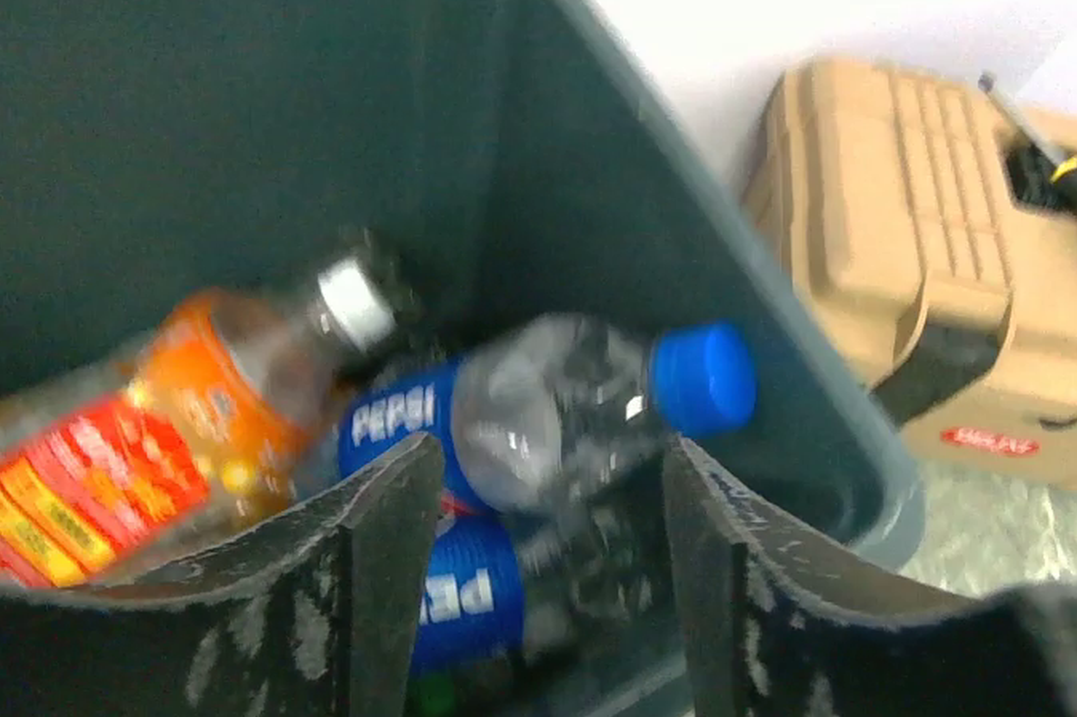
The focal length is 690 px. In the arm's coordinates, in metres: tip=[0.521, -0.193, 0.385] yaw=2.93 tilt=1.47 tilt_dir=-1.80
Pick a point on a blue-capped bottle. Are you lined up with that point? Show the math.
Blue-capped bottle: at (550, 409)
Going straight down, the gripper lands at: (505, 596)
Gap right in the image ≈ 0.006 m
Gap up in the image ≈ 0.041 m
Image right, in the arm's axes = (cos(yaw), sin(yaw)) = (cos(2.93), sin(2.93)) = (-0.978, 0.210)
Image up, in the arm's axes = (-sin(yaw), cos(yaw)) = (-0.210, -0.978)
Move = gap right × image right + gap up × image up = 0.006 × (-0.978, 0.210) + 0.041 × (-0.210, -0.978) = (-0.014, -0.039) m
Target = tip + move = (0.521, -0.193) + (-0.014, -0.039) = (0.507, -0.232) m
Distance to move = √((-0.014)² + (-0.039)²) = 0.041 m
Lined up (within 0.02 m)? 0.041 ≥ 0.02, so no
